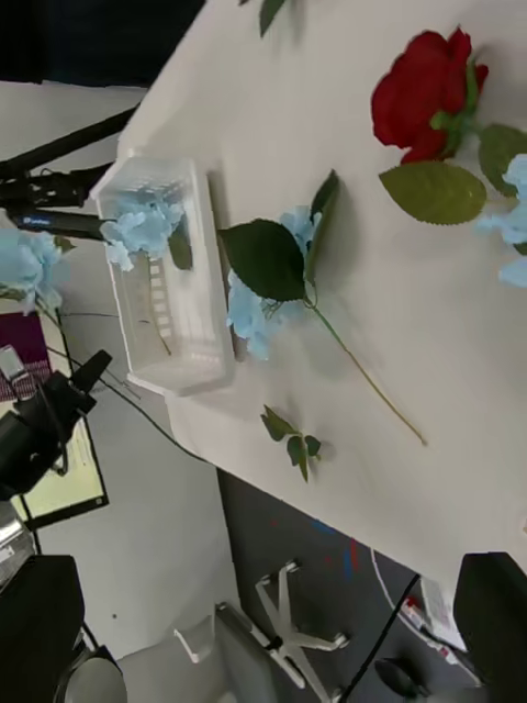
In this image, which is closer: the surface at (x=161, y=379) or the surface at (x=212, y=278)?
The surface at (x=212, y=278)
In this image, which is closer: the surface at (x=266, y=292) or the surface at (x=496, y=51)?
The surface at (x=496, y=51)
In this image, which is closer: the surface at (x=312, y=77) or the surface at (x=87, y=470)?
The surface at (x=312, y=77)
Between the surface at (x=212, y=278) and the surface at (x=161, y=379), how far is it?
21.1 cm
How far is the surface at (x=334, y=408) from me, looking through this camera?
52.7 cm
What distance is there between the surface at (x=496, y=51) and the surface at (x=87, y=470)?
191.9 cm
